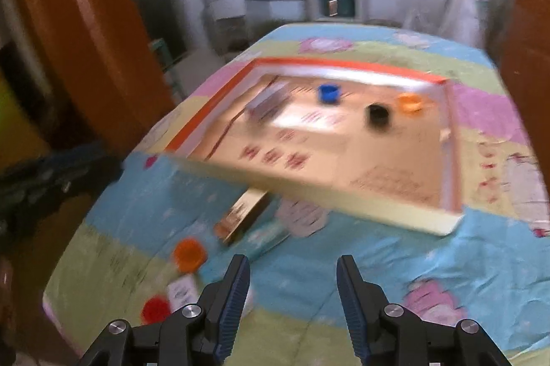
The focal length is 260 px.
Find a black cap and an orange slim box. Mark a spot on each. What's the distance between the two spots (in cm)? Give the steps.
Black cap: pixel (378, 116), depth ~ 26.6 cm
Orange slim box: pixel (241, 216), depth ~ 21.6 cm
Difference across the image ~ 17.2 cm
Depth difference = 26.6 - 21.6 = 5.0 cm
Total distance = sqrt(difference across the image**2 + depth difference**2) = sqrt(17.2**2 + 5.0**2) = 17.9 cm
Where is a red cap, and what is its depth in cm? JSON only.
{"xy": [156, 308], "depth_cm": 17.9}
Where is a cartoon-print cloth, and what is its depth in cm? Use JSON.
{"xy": [405, 255], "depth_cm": 18.7}
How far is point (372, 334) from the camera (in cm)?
6.9
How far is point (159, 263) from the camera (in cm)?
21.4
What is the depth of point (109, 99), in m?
0.274
